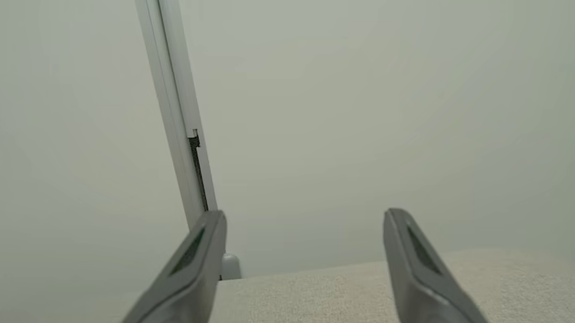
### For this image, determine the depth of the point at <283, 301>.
15.5 inches

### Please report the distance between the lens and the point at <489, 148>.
28.4 inches

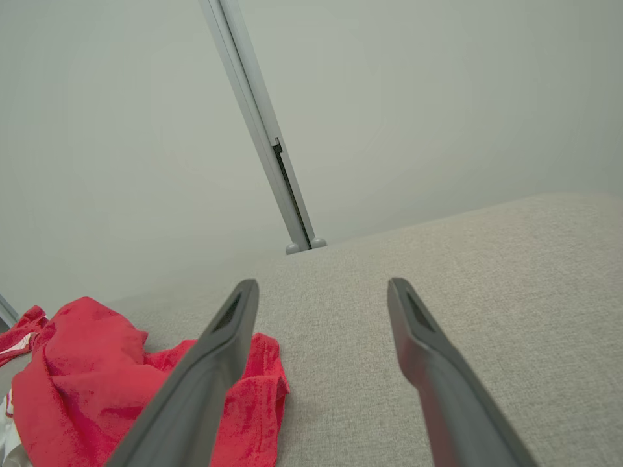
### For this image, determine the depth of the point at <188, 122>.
28.6 inches

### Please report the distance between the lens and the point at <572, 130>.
25.9 inches

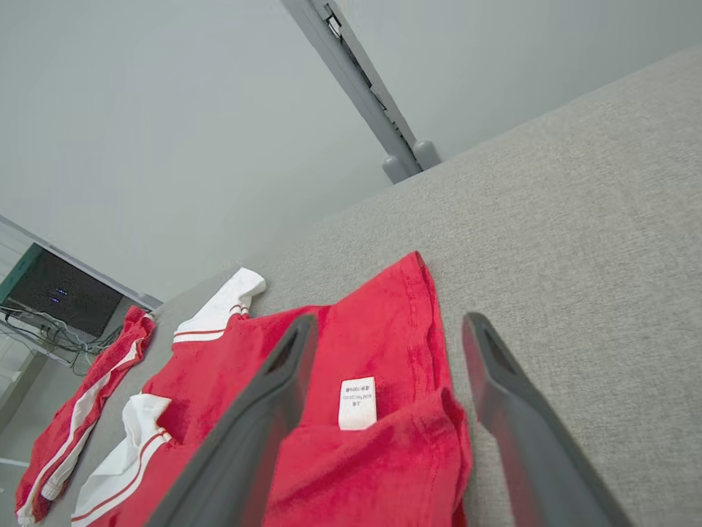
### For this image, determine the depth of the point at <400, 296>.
10.3 inches

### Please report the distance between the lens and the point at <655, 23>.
19.0 inches

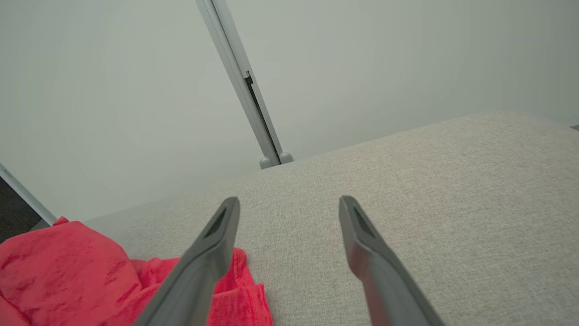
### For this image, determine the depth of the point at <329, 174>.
14.2 inches

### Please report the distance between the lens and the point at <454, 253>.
7.7 inches

